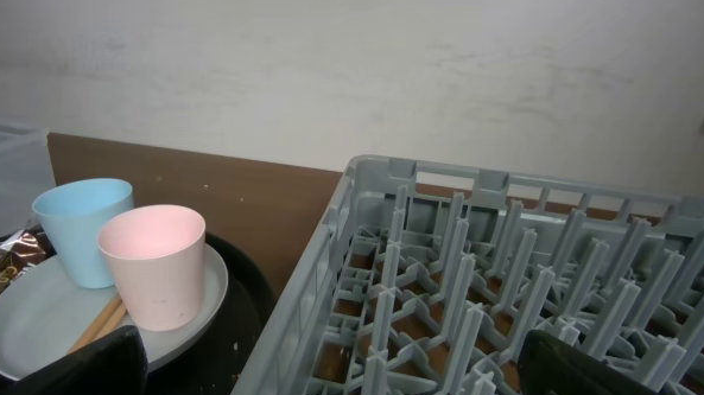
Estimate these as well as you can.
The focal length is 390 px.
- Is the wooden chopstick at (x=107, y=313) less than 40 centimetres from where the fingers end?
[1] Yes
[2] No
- 1
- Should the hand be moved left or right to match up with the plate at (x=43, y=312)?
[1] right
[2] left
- 2
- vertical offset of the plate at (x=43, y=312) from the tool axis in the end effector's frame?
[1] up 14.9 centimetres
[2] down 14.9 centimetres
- 2
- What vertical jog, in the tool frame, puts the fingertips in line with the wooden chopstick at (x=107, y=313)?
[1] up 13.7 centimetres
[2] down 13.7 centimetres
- 2
